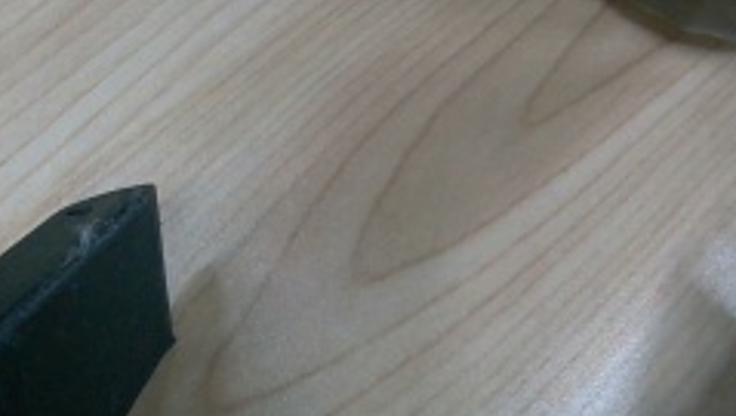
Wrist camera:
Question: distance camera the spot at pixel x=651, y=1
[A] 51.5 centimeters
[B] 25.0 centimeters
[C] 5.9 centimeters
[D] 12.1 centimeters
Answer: [D] 12.1 centimeters

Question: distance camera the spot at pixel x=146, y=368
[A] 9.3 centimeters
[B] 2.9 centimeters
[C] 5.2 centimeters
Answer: [A] 9.3 centimeters

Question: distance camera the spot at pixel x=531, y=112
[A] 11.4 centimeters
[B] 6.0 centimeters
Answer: [A] 11.4 centimeters

